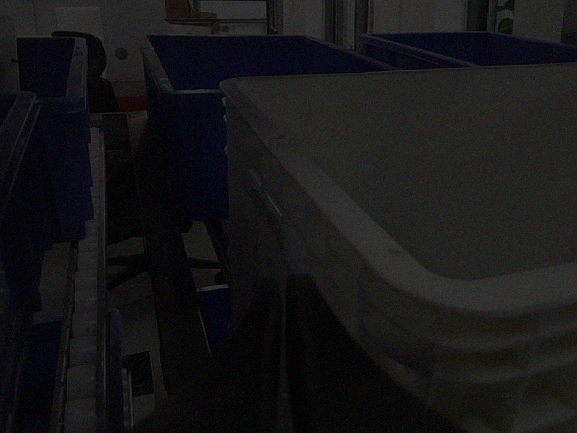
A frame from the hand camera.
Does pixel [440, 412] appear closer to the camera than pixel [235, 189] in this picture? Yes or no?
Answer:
yes
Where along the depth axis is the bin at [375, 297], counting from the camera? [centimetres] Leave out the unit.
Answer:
15.4
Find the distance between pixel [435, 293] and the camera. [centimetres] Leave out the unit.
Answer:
13.6
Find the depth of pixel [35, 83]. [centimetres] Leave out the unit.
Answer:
90.2
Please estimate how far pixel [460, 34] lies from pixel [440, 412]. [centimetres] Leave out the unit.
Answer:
107.0
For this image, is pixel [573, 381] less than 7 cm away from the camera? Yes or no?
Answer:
no
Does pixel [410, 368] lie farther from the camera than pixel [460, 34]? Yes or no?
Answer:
no
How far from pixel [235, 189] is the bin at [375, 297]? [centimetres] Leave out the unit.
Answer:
21.4
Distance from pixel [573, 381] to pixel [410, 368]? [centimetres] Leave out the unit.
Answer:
5.5
